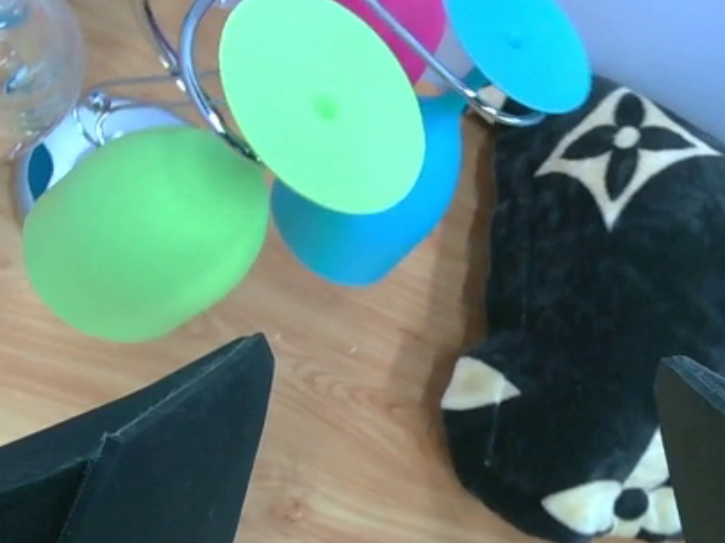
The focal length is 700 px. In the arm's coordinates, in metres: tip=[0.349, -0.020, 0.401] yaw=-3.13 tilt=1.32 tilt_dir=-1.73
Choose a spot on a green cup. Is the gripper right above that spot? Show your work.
Green cup: pixel (154, 227)
Spot straight below the gripper: (127, 493)
Offset right in the picture ≈ -0.049 m, ignoring height (the point only appears right of the landing spot because of the viewpoint)
Offset up in the picture ≈ 0.073 m
Picture right, in the arm's axes = (cos(yaw), sin(yaw)) = (cos(-3.13), sin(-3.13)) = (-1.000, -0.012)
Picture up, in the arm's axes = (-sin(yaw), cos(yaw)) = (0.012, -1.000)
Move = offset right × picture right + offset up × picture up = -0.049 × (-1.000, -0.012) + 0.073 × (0.012, -1.000) = (0.050, -0.072) m
Target = tip + move = (0.349, -0.020) + (0.050, -0.072) = (0.399, -0.092) m
Length of the move = √(0.050² + (-0.072)²) = 0.088 m
Lined up (within 0.02 m)? 0.088 ≥ 0.02, so no
